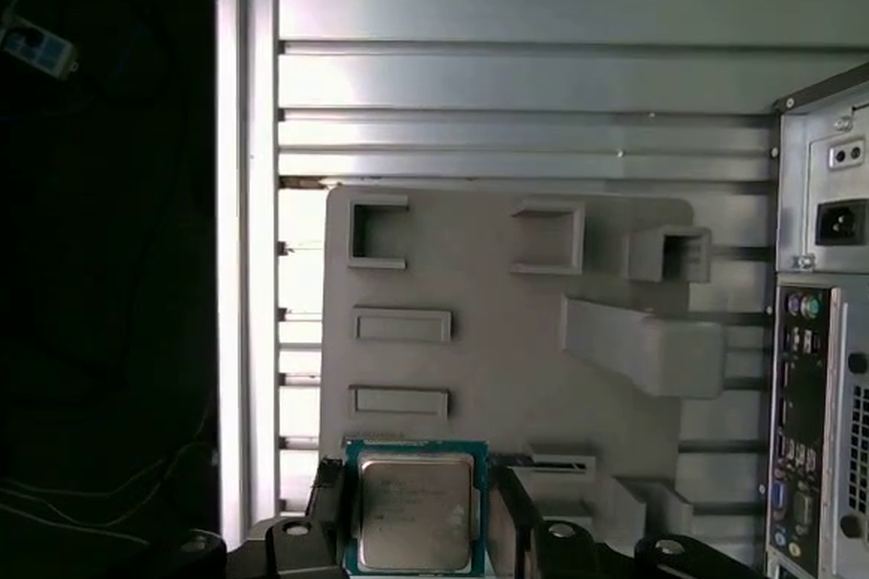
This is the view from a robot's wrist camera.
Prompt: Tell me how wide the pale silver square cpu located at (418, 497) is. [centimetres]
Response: I'd estimate 3.0 cm.

